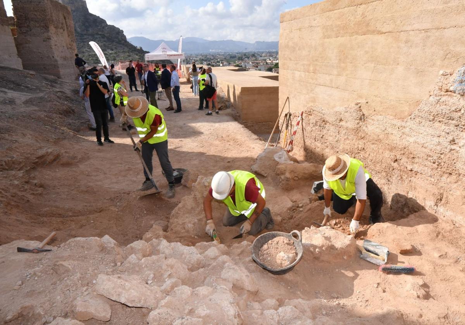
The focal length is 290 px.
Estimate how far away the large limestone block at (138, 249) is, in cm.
277.1
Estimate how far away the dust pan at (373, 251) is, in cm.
296.9
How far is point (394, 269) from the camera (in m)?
2.723
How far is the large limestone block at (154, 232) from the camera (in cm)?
373.6
